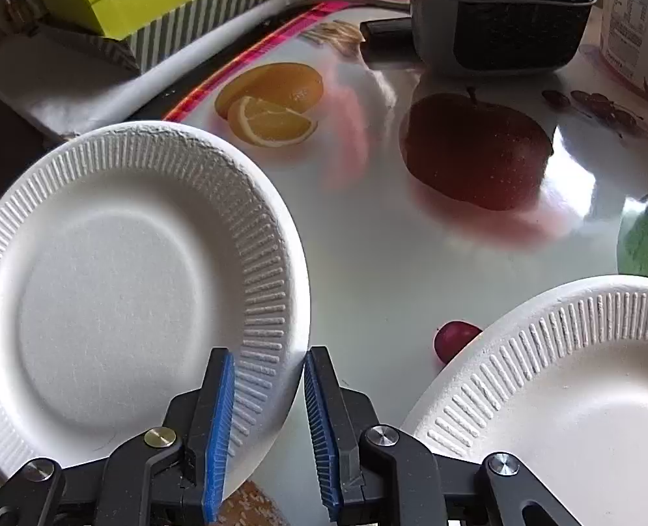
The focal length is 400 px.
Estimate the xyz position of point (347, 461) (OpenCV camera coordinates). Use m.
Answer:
(0.006, 0.040, 0.073)

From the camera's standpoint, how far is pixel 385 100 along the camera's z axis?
0.208 m

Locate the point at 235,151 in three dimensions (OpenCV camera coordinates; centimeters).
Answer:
(-3.4, -4.4, 15.1)

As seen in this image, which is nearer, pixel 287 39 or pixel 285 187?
pixel 285 187

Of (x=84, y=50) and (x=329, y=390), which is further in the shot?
(x=84, y=50)

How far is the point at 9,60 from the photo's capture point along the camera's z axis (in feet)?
1.340

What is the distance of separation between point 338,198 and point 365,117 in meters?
0.057

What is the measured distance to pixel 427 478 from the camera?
0.218 ft

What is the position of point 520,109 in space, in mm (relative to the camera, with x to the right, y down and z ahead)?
(114, -85, 197)

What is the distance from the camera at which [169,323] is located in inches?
5.57

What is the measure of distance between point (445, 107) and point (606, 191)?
98 mm

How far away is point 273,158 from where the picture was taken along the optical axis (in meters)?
0.193

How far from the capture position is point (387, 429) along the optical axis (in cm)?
8.2

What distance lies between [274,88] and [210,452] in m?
0.207

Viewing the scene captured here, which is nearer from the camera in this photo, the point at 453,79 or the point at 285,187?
the point at 285,187

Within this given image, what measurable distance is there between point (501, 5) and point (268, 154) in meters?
0.145

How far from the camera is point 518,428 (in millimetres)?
111

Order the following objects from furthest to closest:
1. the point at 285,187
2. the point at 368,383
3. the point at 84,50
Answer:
the point at 84,50
the point at 285,187
the point at 368,383

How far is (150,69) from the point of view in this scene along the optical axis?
10.86 inches

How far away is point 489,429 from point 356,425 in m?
0.055

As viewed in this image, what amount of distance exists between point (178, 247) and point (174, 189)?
0.082ft

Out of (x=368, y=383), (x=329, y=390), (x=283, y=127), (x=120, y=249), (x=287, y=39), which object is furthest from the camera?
(x=287, y=39)

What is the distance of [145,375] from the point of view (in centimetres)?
13.5
